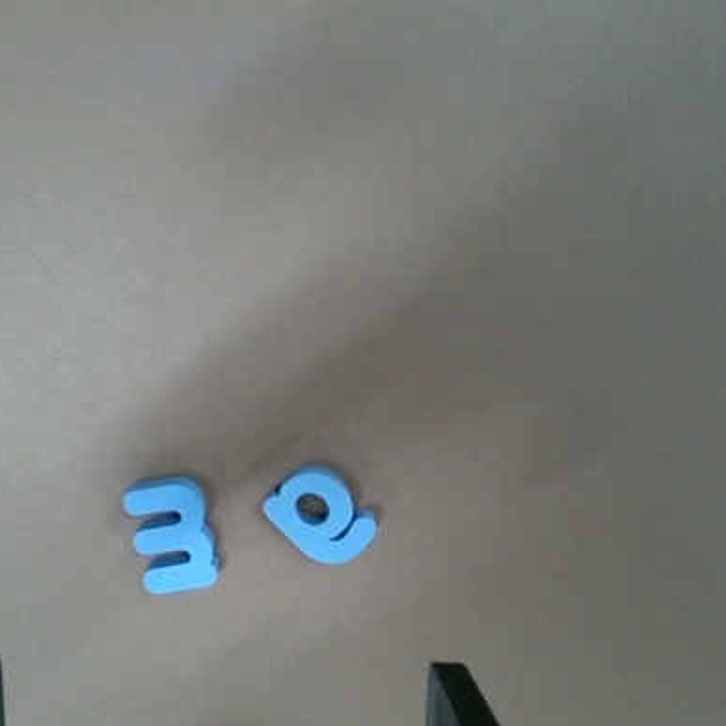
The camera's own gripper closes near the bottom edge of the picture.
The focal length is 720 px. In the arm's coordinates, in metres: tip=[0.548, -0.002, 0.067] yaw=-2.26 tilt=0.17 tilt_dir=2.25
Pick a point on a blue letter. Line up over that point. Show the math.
Blue letter: pixel (177, 537)
Spot straight below the gripper: (237, 556)
Gap right in the picture ~ -0.017 m
Gap up in the picture ~ 0.010 m
Picture right, in the arm's axes = (cos(yaw), sin(yaw)) = (cos(-2.26), sin(-2.26)) = (-0.636, -0.772)
Picture up, in the arm's axes = (-sin(yaw), cos(yaw)) = (0.772, -0.636)
Move = gap right * picture right + gap up * picture up = -0.017 * (-0.636, -0.772) + 0.010 * (0.772, -0.636) = (0.019, 0.007) m
New position = tip + move = (0.548, -0.002) + (0.019, 0.007) = (0.567, 0.005) m
Length of the move = sqrt(0.019**2 + 0.007**2) = 0.02025 m
Already lined up (within 0.02 m)? 0.02025 >= 0.02, so no
